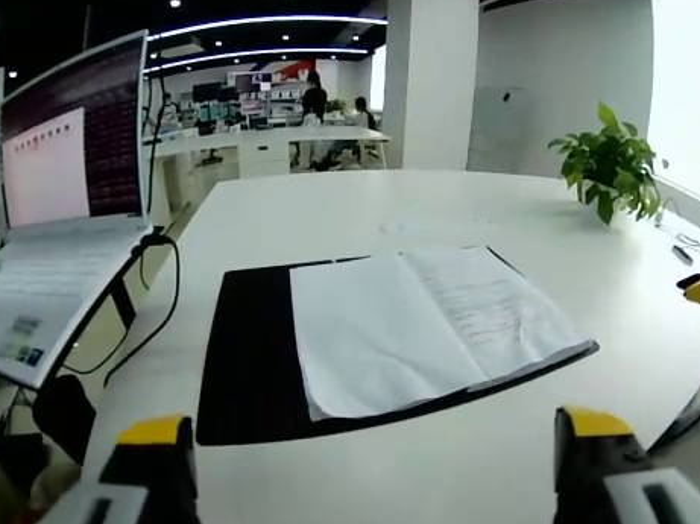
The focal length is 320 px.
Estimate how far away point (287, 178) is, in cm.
104.6
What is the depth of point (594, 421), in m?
0.080
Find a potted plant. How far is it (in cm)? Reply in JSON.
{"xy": [608, 164], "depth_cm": 73.2}
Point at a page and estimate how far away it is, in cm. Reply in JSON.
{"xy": [378, 351], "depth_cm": 34.9}
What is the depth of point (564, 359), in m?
0.341
